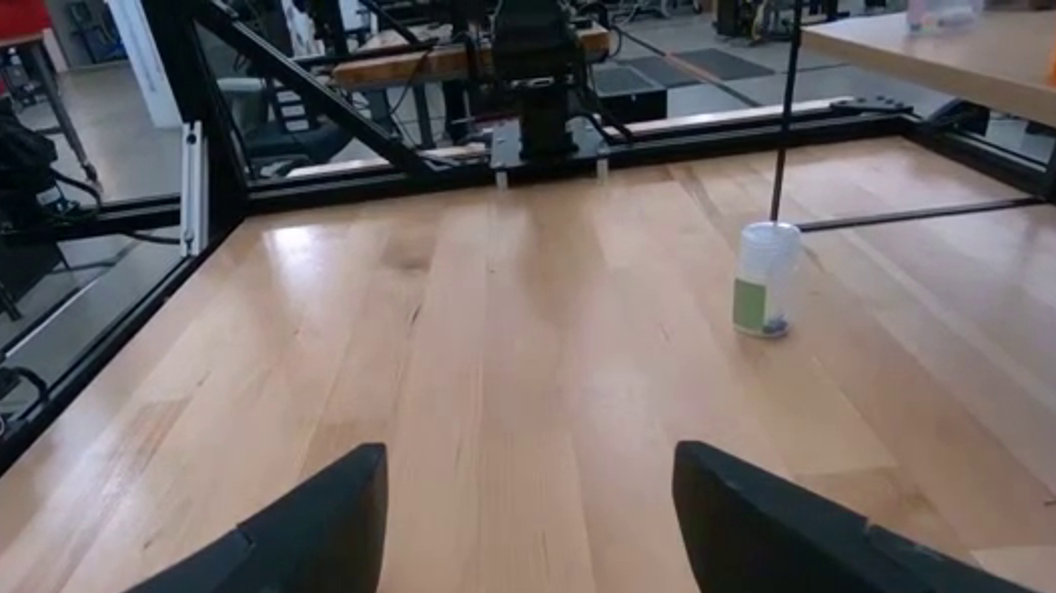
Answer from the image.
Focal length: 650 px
Along whichever side is longest, how long is the white bottle at (772, 239) (m)? -> 0.065 meters
Find the distance between the white bottle at (772, 239) and the camera. Report lengths in m. -> 0.361 meters
Do you know how wide the white bottle at (772, 239) is (m)? -> 0.032 meters
